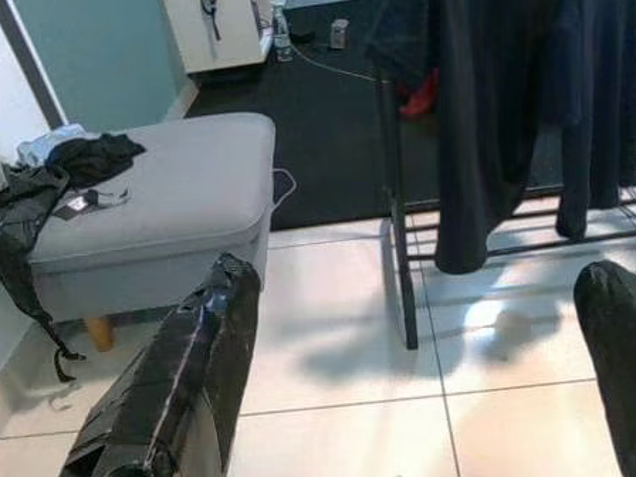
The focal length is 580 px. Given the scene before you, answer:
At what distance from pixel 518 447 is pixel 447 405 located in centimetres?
13.2

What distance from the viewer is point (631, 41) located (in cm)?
85.1

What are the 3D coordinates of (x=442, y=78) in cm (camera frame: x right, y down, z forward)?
(17.3, -22.2, 79.1)

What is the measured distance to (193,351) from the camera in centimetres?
7.6

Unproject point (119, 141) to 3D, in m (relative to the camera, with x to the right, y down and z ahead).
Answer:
(-0.408, -0.201, 1.214)

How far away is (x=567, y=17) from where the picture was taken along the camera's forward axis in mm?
750

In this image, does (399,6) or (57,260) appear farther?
(57,260)

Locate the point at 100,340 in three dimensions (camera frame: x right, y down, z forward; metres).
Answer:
(-0.436, 0.204, 1.191)

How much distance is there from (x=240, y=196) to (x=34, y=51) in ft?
2.25

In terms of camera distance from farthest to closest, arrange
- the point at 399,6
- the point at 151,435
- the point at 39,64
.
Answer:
the point at 39,64 → the point at 399,6 → the point at 151,435

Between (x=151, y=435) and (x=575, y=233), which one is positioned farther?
(x=575, y=233)

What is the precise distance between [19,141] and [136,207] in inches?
16.45

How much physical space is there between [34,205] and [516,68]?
838 millimetres

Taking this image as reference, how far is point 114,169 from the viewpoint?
1.14m

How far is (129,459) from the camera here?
64 millimetres

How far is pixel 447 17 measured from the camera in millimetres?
747

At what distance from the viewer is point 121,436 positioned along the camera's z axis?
6.6 cm

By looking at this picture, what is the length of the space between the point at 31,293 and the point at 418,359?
26.81 inches

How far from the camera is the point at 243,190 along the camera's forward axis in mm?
1035

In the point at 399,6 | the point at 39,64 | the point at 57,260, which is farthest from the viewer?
the point at 39,64

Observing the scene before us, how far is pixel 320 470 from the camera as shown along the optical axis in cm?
91.4

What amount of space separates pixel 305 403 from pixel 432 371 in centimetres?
23.0

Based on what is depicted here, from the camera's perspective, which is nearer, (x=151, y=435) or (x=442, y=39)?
(x=151, y=435)
